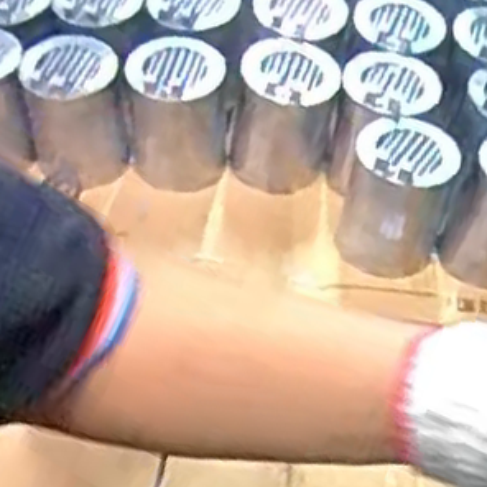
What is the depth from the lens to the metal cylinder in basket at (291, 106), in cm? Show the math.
Edges: (297, 41), (267, 193)
Real size across the view ≈ 14.7 cm
Size in the image = sqrt((297 - 267)^2 + (193 - 41)^2) = 155 px
Focal length ≈ 1060 px
Distance = focal length * real size / size in the image = 1060 * 14.7 / 155 = 100.5 cm
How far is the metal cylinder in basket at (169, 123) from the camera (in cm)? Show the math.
Edges: (174, 35), (178, 192)
Real size across the view ≈ 14.8 cm
Size in the image = sqrt((178 - 174)^2 + (192 - 35)^2) = 157 px
Distance = focal length * real size / size in the image = 1060 * 14.8 / 157 = 99.9 cm
